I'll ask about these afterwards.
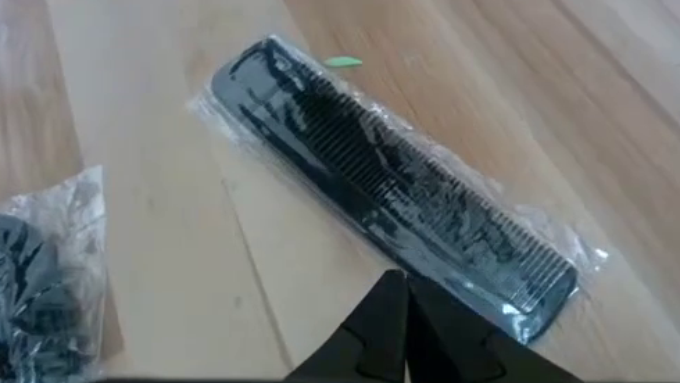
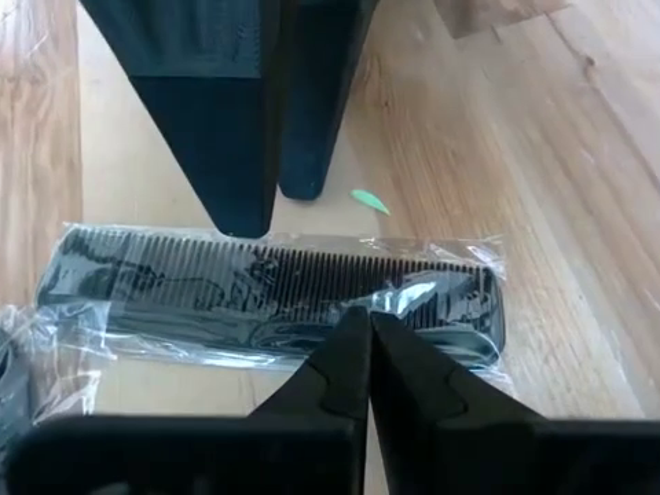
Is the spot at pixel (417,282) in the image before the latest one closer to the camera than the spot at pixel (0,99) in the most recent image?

yes

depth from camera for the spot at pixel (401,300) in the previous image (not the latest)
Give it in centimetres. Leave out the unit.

8.5

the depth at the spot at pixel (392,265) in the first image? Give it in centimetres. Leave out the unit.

12.0

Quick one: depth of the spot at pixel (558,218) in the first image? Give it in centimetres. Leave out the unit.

11.5

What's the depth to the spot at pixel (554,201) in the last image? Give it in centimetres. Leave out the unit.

12.3

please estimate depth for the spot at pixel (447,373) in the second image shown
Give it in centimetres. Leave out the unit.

7.1

